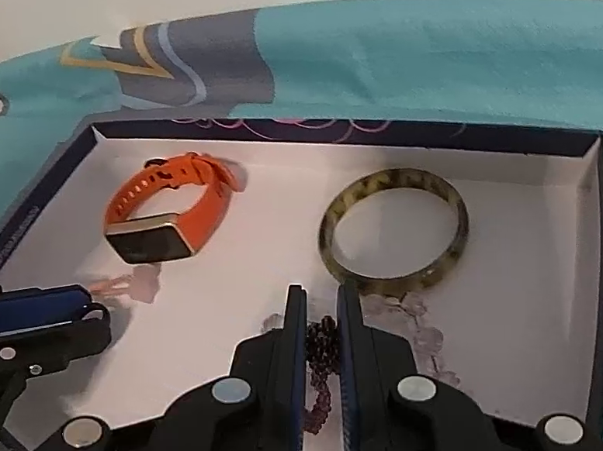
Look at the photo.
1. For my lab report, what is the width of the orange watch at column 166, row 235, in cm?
About 6.9 centimetres across.
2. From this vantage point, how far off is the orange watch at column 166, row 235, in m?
0.209 metres or so.
